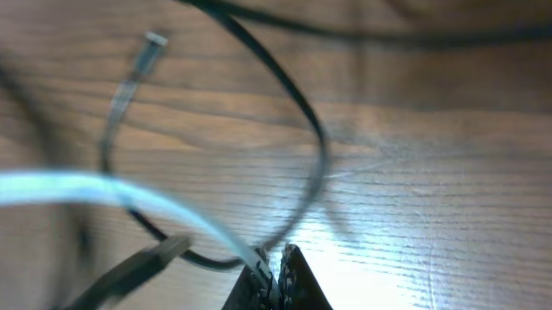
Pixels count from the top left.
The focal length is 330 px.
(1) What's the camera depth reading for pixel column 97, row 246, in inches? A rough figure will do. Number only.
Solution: 10
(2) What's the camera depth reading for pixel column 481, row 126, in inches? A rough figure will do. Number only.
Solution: 6
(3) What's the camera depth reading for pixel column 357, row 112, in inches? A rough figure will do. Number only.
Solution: 6
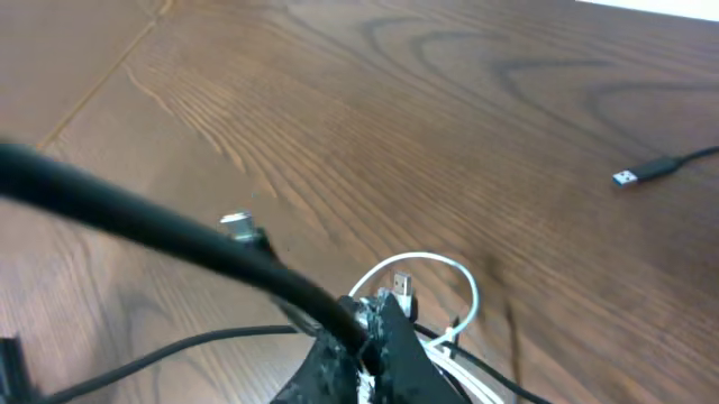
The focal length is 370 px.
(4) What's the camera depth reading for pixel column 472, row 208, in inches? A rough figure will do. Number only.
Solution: 13
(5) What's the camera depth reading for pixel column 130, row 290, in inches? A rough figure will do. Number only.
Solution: 18
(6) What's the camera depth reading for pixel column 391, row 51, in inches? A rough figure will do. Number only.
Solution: 18
